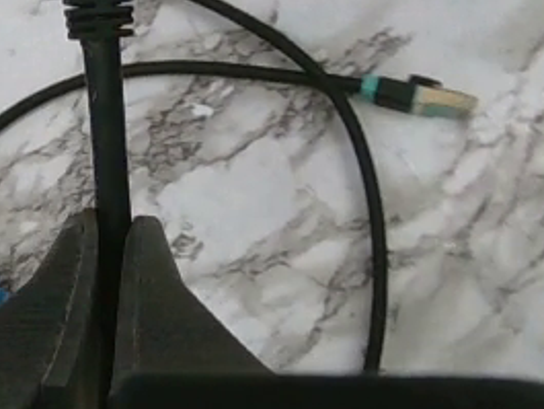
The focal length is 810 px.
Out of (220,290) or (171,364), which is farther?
(220,290)

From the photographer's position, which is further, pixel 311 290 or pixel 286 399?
pixel 311 290

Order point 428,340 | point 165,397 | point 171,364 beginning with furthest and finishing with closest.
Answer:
point 428,340 > point 171,364 > point 165,397

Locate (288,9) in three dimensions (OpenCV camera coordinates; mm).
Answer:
(7, -85, 349)

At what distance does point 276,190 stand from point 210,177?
0.028 metres

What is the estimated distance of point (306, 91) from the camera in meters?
0.342

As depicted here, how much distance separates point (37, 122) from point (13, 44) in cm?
4.1

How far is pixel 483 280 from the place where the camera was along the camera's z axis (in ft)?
1.064

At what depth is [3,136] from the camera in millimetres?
343

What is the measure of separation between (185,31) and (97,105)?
22.0cm

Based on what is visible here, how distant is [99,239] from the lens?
0.134 m

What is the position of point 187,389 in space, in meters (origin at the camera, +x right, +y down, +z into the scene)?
(-0.004, 0.008, 0.035)

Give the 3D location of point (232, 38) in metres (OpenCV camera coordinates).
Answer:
(-0.017, -0.072, 0.347)

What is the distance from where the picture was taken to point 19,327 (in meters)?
0.090

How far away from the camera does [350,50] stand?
0.344 metres

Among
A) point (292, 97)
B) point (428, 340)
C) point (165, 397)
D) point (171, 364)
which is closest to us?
point (165, 397)

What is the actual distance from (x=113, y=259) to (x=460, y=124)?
22.6 centimetres

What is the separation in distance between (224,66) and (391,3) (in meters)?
0.076

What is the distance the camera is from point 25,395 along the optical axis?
0.069m

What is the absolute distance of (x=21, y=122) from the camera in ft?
1.129

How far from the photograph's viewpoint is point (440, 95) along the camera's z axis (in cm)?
32.6
